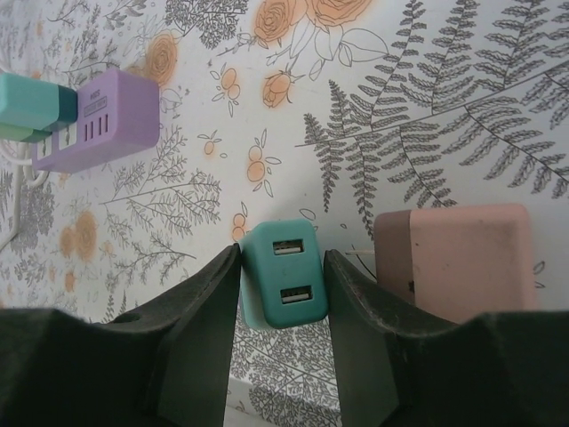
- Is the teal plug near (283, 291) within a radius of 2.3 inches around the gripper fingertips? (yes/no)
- Yes.
